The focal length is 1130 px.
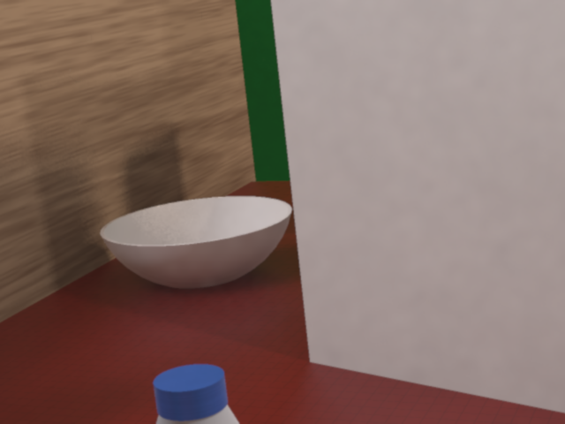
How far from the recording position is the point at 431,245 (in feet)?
2.220

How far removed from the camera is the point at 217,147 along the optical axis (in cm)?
129.8

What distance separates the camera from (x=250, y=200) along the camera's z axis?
1.054 meters

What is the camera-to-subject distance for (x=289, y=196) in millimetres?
1277

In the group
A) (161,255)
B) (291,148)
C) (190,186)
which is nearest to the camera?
(291,148)

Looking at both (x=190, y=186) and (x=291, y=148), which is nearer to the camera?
(x=291, y=148)

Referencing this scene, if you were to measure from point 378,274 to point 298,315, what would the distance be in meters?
0.168

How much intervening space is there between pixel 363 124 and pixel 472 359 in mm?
157

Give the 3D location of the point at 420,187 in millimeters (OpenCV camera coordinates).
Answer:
(82, -14, 671)

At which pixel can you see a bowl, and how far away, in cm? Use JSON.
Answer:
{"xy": [198, 227], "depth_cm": 106.3}

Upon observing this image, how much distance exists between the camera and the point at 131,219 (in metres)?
1.038

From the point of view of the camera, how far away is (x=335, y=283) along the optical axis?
73.5 cm

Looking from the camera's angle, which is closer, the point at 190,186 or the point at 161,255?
the point at 161,255

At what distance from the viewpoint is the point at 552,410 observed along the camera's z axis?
0.649m

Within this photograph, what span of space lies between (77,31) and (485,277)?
530 millimetres

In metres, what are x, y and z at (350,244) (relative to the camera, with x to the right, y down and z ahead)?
(0.044, 0.021, 0.717)

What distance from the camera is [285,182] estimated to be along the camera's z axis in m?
1.355

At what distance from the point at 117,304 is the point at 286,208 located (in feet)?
0.565
